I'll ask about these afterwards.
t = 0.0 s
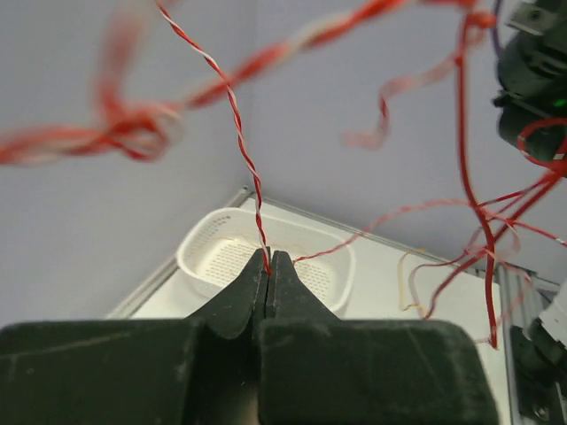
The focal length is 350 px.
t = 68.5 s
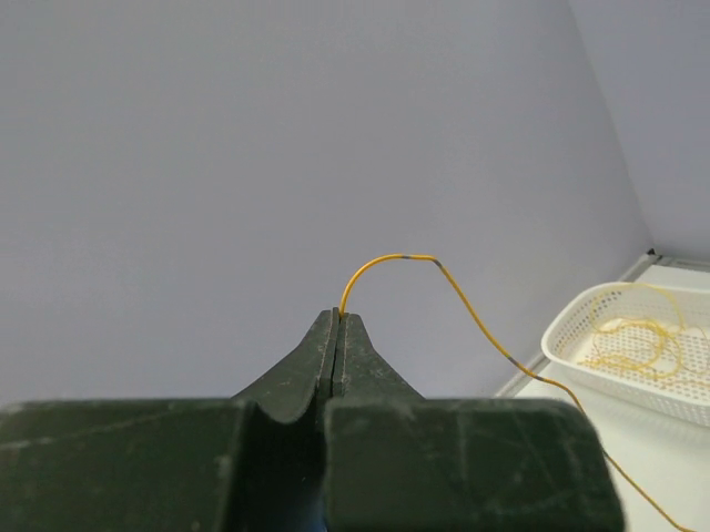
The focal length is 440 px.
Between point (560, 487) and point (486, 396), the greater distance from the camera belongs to point (486, 396).
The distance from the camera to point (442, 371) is 87.2cm.
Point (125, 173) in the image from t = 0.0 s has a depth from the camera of 59.4cm.
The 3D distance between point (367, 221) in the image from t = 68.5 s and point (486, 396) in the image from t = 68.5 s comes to 47.6cm.
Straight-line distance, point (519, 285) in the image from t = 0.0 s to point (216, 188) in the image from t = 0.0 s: 80.1cm.
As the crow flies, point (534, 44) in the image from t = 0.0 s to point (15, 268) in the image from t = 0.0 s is 60.7cm.
